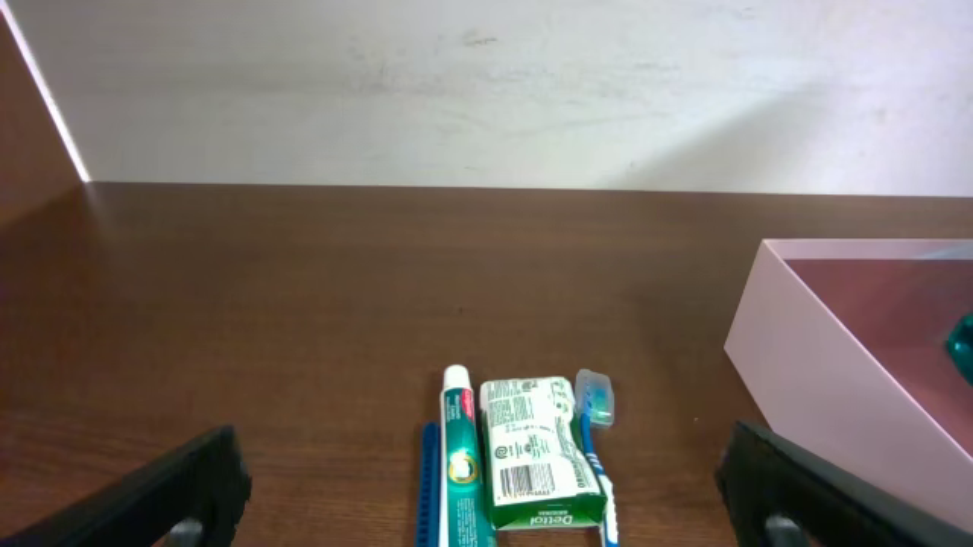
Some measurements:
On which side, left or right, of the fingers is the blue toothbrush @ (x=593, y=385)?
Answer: Right
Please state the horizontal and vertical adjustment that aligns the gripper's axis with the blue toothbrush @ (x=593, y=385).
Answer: 6.9 centimeters to the right, then 13.3 centimeters down
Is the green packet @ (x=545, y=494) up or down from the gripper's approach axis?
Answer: Down
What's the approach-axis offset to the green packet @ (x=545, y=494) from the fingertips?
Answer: 9.3 centimeters
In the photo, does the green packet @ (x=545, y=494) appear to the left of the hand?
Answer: No
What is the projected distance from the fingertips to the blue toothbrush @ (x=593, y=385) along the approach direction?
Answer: 18.6 centimeters
